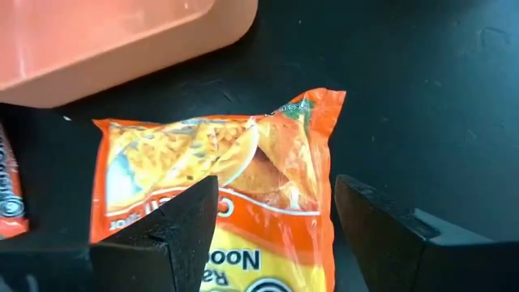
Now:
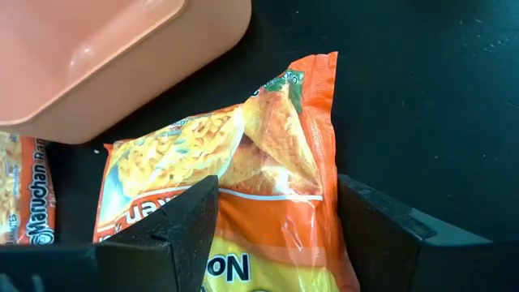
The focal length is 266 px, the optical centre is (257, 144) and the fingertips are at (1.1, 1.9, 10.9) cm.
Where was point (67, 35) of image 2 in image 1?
out of view
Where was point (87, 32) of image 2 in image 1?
out of view
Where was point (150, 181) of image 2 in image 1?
[167, 178]
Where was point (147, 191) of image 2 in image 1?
[166, 188]
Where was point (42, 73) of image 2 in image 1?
out of view
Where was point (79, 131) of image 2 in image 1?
[51, 98]
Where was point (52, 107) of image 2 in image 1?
[31, 81]
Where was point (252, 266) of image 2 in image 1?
[263, 260]
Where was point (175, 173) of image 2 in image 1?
[193, 174]
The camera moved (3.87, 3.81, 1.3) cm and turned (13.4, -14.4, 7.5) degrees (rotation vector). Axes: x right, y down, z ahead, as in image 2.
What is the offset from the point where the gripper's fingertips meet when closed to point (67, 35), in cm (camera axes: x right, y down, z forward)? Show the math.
In image 1: out of view, so can't triangulate
Depth by eye ≈ 25.1 cm
Right of the camera ≈ -18.2 cm
Down from the camera ≈ -10.5 cm
Offset = (right, down, depth) - fingertips = (-18.2, -10.5, 25.1) - (1.1, 1.9, 10.9) = (-19.3, -12.4, 14.2) cm
Is that point where the fingertips would close? no
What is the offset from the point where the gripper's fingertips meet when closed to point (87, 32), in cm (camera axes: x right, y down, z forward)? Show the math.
In image 1: out of view, so can't triangulate
Depth by eye ≈ 25.4 cm
Right of the camera ≈ -16.5 cm
Down from the camera ≈ -10.9 cm
Offset = (right, down, depth) - fingertips = (-16.5, -10.9, 25.4) - (1.1, 1.9, 10.9) = (-17.6, -12.8, 14.5) cm
Is that point where the fingertips would close? no
